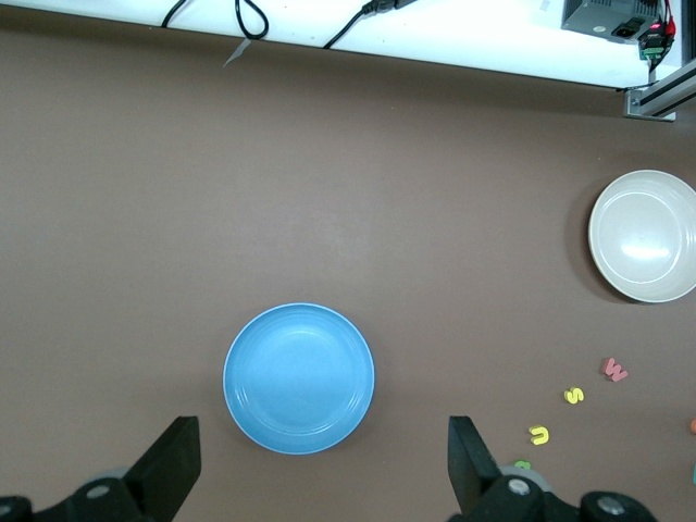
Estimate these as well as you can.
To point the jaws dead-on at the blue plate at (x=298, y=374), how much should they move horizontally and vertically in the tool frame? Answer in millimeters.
Left by 62 millimeters / down by 120 millimeters
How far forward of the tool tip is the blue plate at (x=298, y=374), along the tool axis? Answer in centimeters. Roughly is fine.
Roughly 40 centimeters
